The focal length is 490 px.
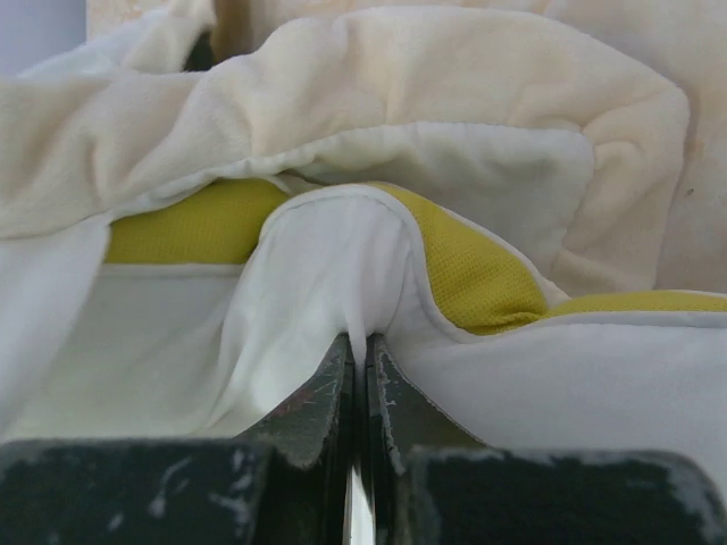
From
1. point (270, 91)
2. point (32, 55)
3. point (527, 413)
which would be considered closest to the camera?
point (527, 413)

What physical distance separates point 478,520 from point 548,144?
0.166 metres

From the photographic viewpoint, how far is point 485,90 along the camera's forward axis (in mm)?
171

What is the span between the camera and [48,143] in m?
0.153

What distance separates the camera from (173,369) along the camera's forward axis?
0.539 ft

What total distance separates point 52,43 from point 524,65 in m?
0.653

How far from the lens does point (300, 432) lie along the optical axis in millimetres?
78

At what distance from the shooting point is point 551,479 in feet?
0.104

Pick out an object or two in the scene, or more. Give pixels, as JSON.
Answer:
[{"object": "yellow band", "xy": [475, 274]}]

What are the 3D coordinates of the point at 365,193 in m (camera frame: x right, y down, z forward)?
(0.001, -0.023, 0.144)

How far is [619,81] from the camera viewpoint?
17.1 centimetres

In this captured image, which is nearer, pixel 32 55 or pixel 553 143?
pixel 553 143

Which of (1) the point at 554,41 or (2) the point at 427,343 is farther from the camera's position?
(1) the point at 554,41

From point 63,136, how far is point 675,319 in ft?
0.596

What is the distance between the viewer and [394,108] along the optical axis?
0.550ft

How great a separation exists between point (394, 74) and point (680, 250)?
125 mm

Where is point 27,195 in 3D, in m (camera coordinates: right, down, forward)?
(-0.102, -0.023, 0.151)

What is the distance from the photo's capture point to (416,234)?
13.9cm
